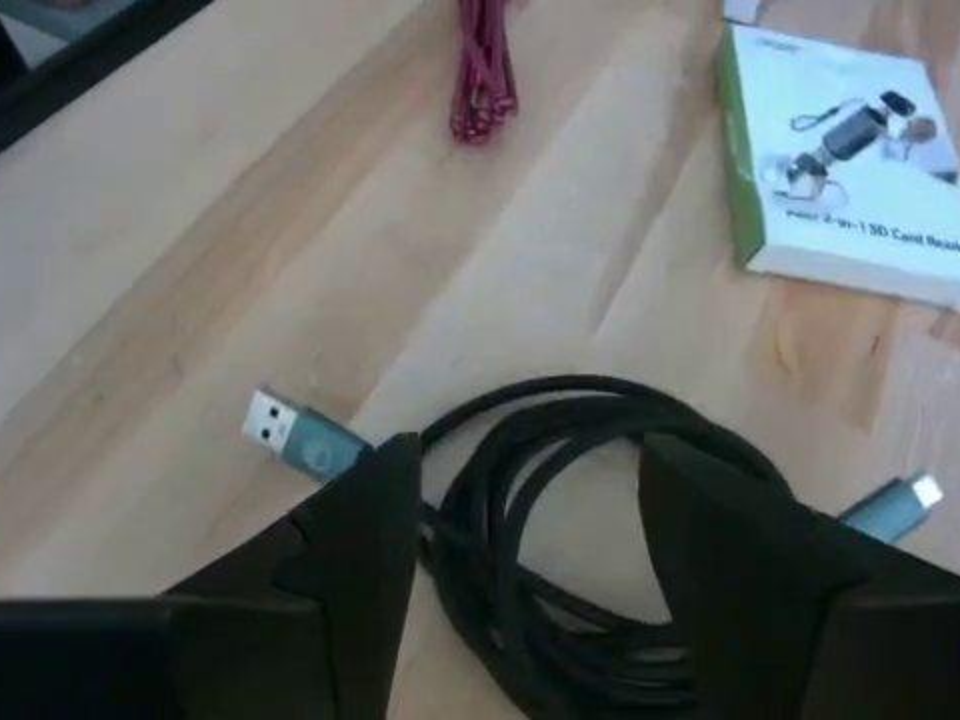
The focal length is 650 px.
In the left-right direction, how far is the coil at (567,499) from the fingers? Report lengths in meters. Answer: right: 0.012 metres
After a 0.04 metres push forward along its pointing axis, is the end effector still shy of the coil at (567,499)? Answer yes or no. Answer: yes
